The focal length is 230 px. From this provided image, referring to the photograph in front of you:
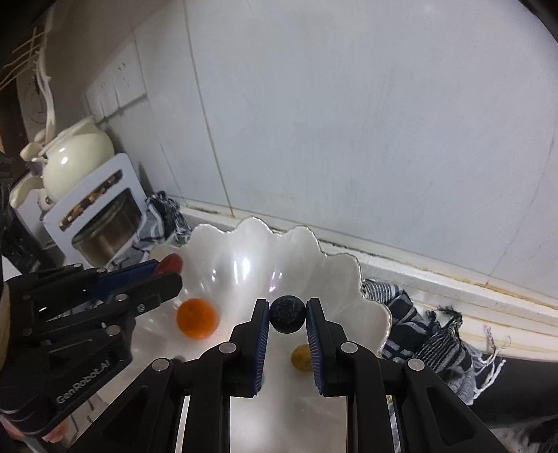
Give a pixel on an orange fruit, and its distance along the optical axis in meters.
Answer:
[196,317], 0.203 meters

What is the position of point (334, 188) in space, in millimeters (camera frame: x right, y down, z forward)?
(52, -36, 207)

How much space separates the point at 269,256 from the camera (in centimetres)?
24.9

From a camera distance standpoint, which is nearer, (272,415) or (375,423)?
(375,423)

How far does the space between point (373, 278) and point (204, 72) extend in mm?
287

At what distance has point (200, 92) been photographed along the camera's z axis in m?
0.200

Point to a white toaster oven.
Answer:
[101, 220]

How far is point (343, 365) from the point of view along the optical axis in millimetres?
69

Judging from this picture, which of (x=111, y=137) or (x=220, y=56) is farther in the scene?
(x=111, y=137)

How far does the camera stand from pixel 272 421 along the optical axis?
142 mm

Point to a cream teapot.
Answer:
(76,157)

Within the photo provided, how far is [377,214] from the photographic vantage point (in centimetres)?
20.0

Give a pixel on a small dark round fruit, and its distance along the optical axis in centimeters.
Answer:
[287, 313], 11.3 centimeters

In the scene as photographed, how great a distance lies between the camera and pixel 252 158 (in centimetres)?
23.1

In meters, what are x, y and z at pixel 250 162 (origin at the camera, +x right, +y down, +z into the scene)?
(-0.031, -0.069, 0.236)

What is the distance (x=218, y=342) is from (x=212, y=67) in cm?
28.2

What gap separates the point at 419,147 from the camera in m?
0.141

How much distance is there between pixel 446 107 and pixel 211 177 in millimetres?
267

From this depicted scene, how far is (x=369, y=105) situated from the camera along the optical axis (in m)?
0.142

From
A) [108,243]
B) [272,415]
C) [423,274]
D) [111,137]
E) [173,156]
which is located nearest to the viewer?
[272,415]

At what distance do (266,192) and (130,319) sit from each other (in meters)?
0.197
